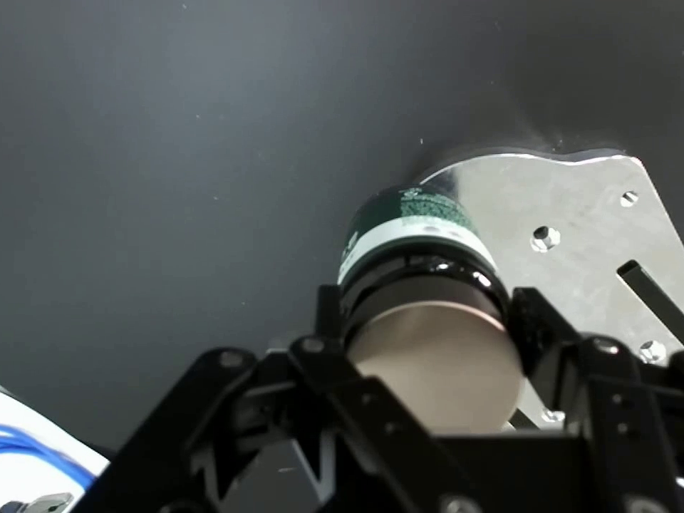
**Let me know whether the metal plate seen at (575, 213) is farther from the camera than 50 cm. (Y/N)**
N.

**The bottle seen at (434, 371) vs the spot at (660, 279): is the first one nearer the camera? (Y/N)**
Y.

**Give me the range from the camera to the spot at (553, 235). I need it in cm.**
29.4 cm.

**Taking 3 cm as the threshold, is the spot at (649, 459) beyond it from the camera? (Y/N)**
Y.

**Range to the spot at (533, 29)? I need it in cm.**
26.7 cm.

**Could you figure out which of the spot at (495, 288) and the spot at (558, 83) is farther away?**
The spot at (558, 83).

